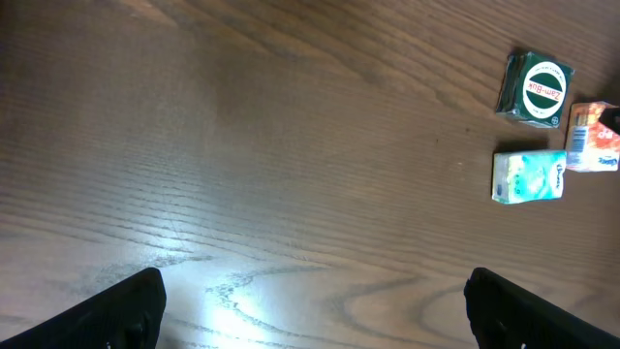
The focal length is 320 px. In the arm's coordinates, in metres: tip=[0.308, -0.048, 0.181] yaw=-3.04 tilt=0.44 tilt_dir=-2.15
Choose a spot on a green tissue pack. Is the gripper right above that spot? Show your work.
Green tissue pack: pixel (528, 171)
Spot straight below the gripper: (248, 188)
Error right in the image ≈ 0.285 m
Error up in the image ≈ 0.015 m
Image right, in the arm's axes = (cos(yaw), sin(yaw)) = (cos(-3.04), sin(-3.04)) = (-0.995, -0.101)
Image up, in the arm's axes = (-sin(yaw), cos(yaw)) = (0.101, -0.995)
Move = error right × image right + error up × image up = 0.285 × (-0.995, -0.101) + 0.015 × (0.101, -0.995) = (-0.282, -0.044) m
Target = tip + move = (0.308, -0.048) + (-0.282, -0.044) = (0.026, -0.092) m
Length of the move = √((-0.282)² + (-0.044)²) = 0.285 m
Lined up (within 0.02 m)? 0.285 ≥ 0.02, so no
